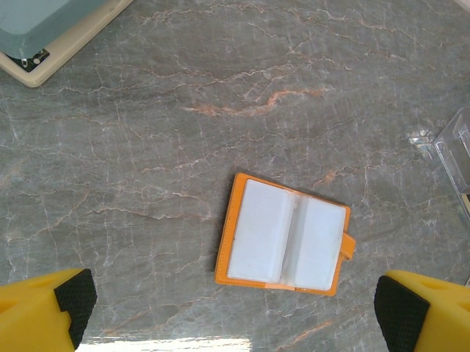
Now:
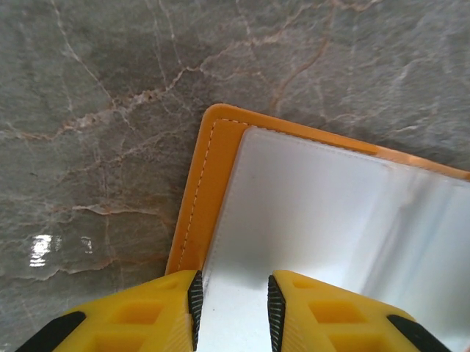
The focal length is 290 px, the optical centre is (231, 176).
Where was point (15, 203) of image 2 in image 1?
[156, 189]
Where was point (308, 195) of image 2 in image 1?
[246, 193]
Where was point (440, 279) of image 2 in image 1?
[297, 231]
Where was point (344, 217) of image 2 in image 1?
[258, 202]
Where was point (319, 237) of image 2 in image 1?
[250, 209]
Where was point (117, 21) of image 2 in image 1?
[193, 140]
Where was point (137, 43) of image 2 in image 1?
[197, 146]
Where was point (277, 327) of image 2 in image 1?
on the gripper
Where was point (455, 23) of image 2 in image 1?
[285, 146]
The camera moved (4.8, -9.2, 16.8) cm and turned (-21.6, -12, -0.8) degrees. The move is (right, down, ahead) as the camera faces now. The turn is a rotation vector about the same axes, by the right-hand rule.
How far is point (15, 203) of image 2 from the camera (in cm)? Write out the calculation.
Match in image 1: (156, 189)
Lens distortion: small
With the camera's turn undone = (156, 189) rotated by (21.6, 12, 0.8) degrees = (217, 76)
Parallax in x = 217 - 15 = 202 px
Pixels from centre = 217 - 231 = -14 px
Depth = (focal length × move right - pixels from centre × move ahead) / parallax = (290 × 4.8 - (-14) × 16.8) / 202 = (1392 - (-235.2)) / 202 = 1627.2 / 202 = 8.1 cm
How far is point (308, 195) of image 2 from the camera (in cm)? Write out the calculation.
Match in image 1: (246, 193)
Lens distortion: small
With the camera's turn undone = (246, 193) rotated by (21.6, 12, 0.8) degrees = (312, 79)
Parallax in y = 79 - 195 = -116 px
Pixels from centre = 79 - 176 = -97 px
Depth = (focal length × move down - pixels from centre × move ahead) / parallax = (290 × (-9.2) - (-97) × 16.8) / (-116) = (-2668 - (-1629.6)) / (-116) = -1038.4 / (-116) = 9.0 cm
